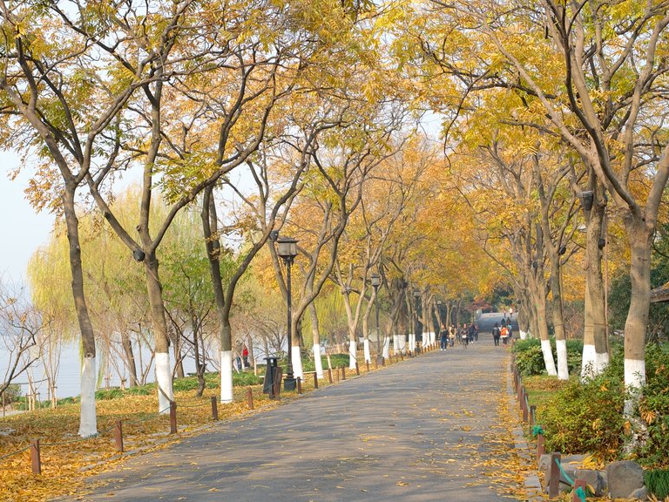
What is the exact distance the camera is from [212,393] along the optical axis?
1248 inches

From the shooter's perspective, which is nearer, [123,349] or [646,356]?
[646,356]

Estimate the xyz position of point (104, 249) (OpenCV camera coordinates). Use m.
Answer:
(-9.55, -0.05, 36.04)

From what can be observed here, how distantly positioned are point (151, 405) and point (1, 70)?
12.3 m

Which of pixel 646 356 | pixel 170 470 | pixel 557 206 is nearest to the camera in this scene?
pixel 170 470

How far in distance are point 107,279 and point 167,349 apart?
16309mm

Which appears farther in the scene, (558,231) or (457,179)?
(457,179)

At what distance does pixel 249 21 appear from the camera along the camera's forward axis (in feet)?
56.1

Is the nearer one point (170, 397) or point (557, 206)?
point (170, 397)

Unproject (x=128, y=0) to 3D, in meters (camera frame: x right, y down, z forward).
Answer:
(-4.39, -5.34, 18.56)

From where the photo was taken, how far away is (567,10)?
15.0 metres

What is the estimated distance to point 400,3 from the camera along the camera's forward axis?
1537 cm

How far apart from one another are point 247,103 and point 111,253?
13.4 m

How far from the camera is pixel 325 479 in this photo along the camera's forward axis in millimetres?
11016

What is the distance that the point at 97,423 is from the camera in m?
20.0

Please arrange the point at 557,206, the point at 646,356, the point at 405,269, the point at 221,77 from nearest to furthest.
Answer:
1. the point at 646,356
2. the point at 221,77
3. the point at 557,206
4. the point at 405,269

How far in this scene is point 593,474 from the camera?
9.75 metres

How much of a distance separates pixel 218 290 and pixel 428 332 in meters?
50.5

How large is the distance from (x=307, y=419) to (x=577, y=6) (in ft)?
34.3

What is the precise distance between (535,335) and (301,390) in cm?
2235

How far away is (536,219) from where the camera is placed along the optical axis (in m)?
29.8

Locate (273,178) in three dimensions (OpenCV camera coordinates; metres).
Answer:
(-2.50, -3.00, 36.20)

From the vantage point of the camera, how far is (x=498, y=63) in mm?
14328
